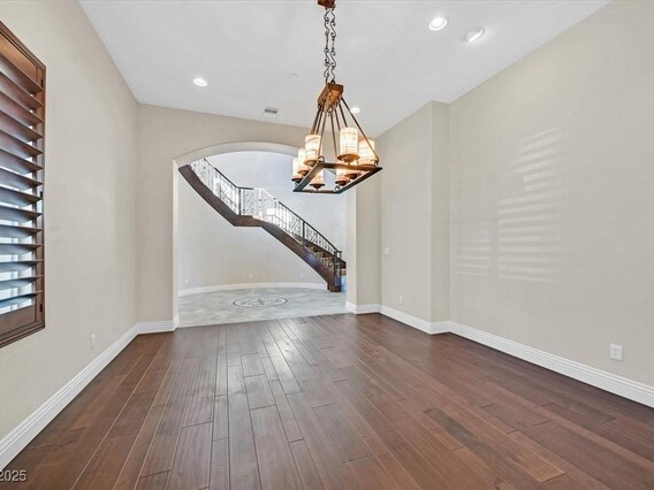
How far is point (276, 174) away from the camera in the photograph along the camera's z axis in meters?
10.8

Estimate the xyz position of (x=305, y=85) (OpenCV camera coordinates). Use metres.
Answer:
(-0.27, -2.06, 3.96)

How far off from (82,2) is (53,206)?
182cm

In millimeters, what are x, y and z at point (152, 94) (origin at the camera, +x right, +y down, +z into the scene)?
(-2388, -2057, 4221)

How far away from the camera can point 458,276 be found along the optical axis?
4.26 metres

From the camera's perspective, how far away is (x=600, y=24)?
2.65 m

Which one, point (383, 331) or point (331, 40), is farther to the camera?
point (383, 331)

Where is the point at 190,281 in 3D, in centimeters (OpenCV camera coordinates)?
(-376, 100, 848)

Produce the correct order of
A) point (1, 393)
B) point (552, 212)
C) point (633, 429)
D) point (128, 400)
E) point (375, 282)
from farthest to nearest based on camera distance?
point (375, 282) → point (552, 212) → point (128, 400) → point (633, 429) → point (1, 393)

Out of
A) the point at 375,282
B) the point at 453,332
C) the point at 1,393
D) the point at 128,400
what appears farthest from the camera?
the point at 375,282

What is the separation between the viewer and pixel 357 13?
8.90 ft

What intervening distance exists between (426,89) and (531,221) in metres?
2.16

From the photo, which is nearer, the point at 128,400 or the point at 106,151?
the point at 128,400

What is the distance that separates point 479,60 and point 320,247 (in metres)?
7.69

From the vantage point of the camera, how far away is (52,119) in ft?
7.44

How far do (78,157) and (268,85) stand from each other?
7.54 ft

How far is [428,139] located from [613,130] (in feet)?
6.99

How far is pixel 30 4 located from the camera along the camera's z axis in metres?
2.02

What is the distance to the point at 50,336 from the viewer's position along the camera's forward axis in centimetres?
221

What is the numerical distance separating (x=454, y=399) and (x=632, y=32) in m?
3.31

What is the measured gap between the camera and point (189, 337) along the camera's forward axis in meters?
4.26

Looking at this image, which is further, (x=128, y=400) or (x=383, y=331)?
(x=383, y=331)

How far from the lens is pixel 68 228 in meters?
2.50
